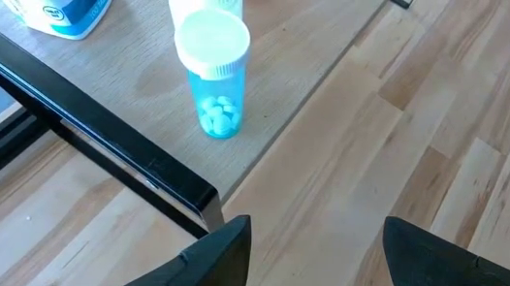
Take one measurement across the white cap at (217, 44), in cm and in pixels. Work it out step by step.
Actual size ~ 2.5 cm
Endpoints: (175, 44), (249, 44)
Size in the image = 249 - 175 = 74 px
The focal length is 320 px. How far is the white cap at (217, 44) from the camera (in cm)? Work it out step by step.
Depth = focal length * actual size / size in the image = 320 * 2.5 / 74 = 10.8 cm
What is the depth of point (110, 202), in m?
0.28
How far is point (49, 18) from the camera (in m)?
0.15
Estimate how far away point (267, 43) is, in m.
0.19
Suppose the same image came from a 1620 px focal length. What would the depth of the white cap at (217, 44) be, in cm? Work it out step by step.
Depth = focal length * actual size / size in the image = 1620 * 2.5 / 74 = 54.7 cm
